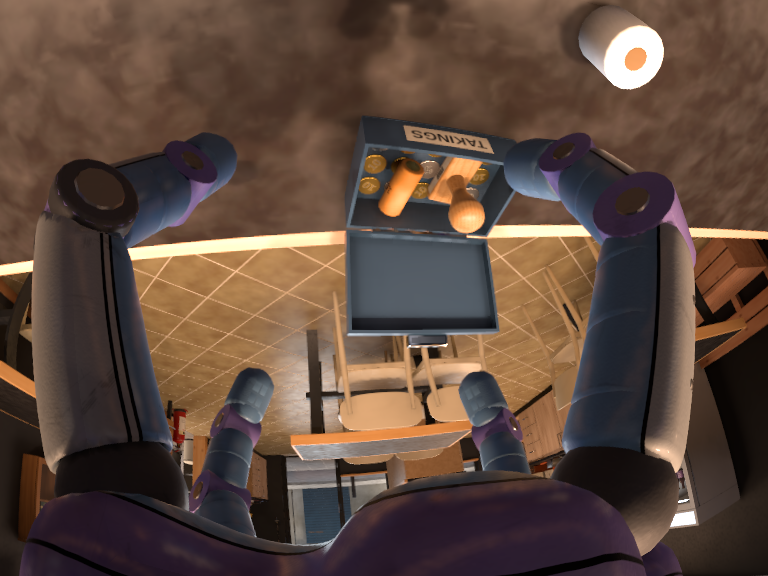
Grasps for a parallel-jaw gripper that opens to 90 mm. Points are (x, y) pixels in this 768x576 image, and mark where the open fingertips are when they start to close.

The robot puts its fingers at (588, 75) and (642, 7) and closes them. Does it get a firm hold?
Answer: Yes

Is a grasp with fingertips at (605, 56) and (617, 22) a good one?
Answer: No

